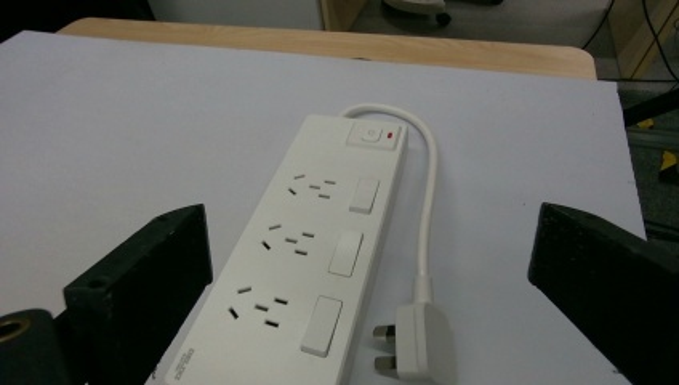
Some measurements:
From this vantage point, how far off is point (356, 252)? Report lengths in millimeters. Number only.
205
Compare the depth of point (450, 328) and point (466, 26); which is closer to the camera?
point (450, 328)
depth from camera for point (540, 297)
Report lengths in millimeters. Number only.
201
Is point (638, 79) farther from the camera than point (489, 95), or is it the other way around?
point (638, 79)
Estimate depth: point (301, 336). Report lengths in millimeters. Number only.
177
